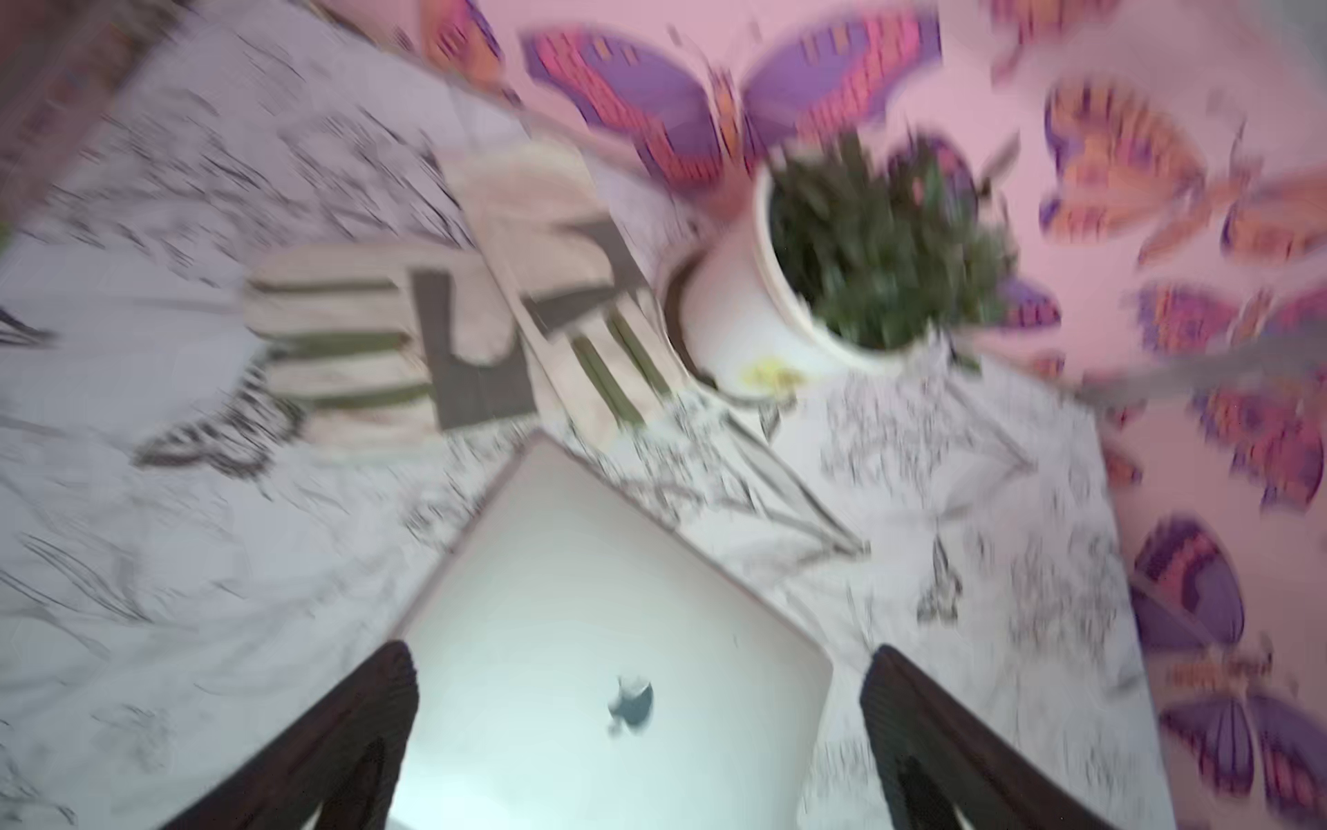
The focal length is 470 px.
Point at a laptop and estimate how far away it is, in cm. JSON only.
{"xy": [576, 645], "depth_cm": 31.6}
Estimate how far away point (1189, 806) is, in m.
0.527
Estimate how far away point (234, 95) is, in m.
0.332
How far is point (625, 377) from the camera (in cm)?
36.5
